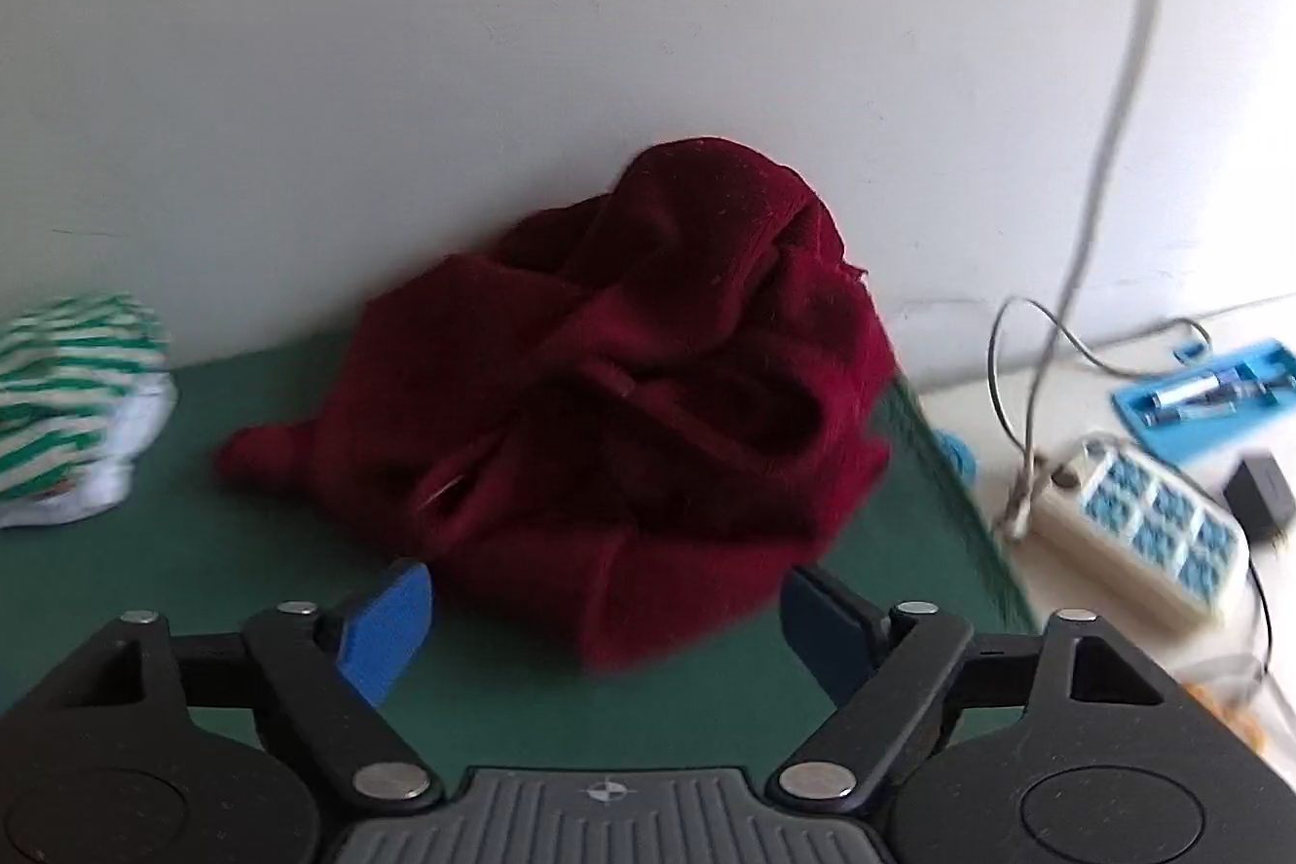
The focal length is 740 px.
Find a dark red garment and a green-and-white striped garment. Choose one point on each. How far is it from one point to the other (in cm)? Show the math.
Dark red garment: pixel (608, 415), depth: about 28.1 cm
Green-and-white striped garment: pixel (2, 415), depth: about 28.1 cm
Gap across the image: about 30.6 cm
Depth gap = 28.1 - 28.1 = 0.0 cm
Straight-line distance = sqrt(gap across the image^2 + depth gap^2) = sqrt(30.6^2 + 0.0^2) = 30.6 cm
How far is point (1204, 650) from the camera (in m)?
0.334
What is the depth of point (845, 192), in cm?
48.7
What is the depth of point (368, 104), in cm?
38.9
